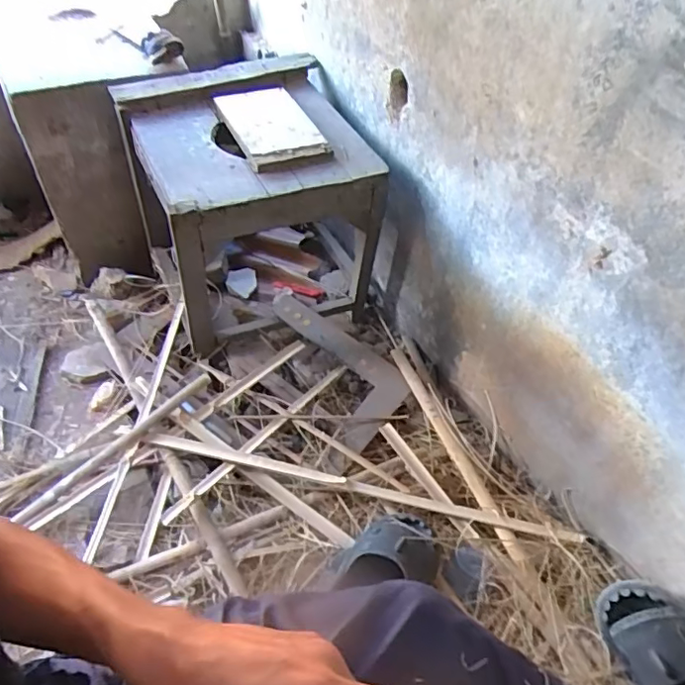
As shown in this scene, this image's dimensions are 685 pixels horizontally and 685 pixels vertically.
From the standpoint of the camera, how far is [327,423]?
3.676ft

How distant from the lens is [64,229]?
1326 mm

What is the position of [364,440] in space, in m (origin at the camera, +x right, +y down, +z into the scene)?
(0.045, 0.197, 1.123)

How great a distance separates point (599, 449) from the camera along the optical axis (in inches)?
34.59

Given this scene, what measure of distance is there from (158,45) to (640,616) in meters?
1.369

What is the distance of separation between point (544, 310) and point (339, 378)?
1.583 ft

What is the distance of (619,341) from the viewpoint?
0.772 meters

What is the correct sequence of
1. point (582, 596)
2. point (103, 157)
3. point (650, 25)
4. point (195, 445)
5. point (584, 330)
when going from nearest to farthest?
point (650, 25) → point (584, 330) → point (582, 596) → point (195, 445) → point (103, 157)

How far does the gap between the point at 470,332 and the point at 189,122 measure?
692 mm

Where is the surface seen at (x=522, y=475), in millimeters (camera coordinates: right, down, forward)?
(342, 253, 1060)

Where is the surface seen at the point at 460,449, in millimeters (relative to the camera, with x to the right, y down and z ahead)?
(228, 207, 1074)

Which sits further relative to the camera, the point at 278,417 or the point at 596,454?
the point at 278,417

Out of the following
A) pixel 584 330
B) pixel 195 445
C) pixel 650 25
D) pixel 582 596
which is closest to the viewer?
pixel 650 25

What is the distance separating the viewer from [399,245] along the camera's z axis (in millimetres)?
1251

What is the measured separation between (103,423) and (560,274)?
88.4cm

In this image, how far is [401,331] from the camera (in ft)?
4.301

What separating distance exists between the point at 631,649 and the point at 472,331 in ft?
1.866

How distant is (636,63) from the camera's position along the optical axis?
0.622 metres

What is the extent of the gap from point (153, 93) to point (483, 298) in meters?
0.767

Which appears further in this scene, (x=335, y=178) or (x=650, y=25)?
(x=335, y=178)

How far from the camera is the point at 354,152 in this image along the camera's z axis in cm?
108.6

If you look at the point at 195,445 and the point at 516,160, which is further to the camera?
the point at 195,445

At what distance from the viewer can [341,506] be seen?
1017 millimetres
